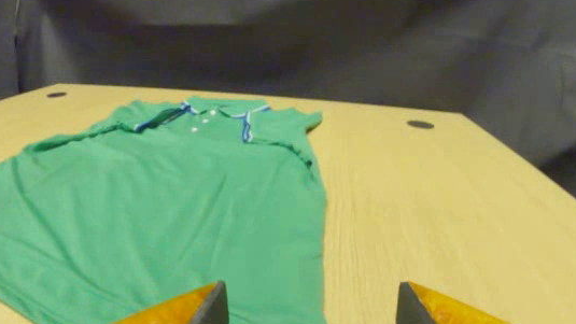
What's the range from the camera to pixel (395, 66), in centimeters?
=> 73.0 centimeters.
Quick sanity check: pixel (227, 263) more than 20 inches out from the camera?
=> No.
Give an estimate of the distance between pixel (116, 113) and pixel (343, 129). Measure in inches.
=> 16.4 inches.
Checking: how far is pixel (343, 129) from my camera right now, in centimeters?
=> 57.8 centimeters.
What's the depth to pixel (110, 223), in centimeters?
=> 28.4 centimeters.
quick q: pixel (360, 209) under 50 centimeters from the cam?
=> Yes.
